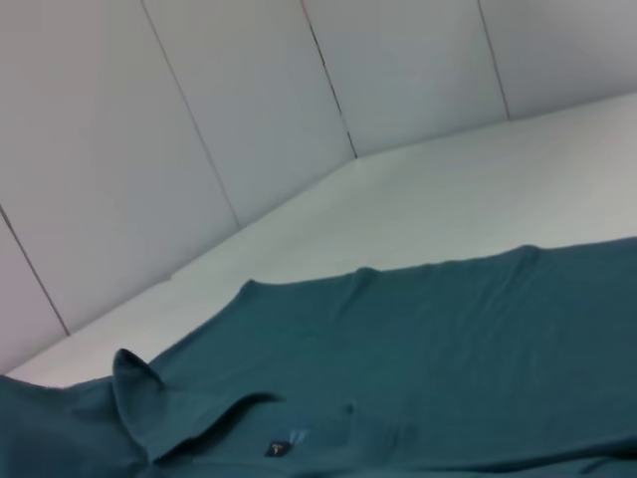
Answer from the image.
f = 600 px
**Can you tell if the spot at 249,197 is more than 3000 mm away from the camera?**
no

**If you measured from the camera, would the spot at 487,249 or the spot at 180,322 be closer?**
the spot at 487,249

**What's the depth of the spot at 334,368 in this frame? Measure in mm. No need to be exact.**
519 mm

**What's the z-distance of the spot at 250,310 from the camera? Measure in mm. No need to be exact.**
727 mm

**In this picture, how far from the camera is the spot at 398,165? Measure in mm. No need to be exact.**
1226 mm

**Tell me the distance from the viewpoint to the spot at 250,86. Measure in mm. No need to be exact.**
1251 mm

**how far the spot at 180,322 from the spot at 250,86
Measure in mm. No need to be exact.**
623 mm

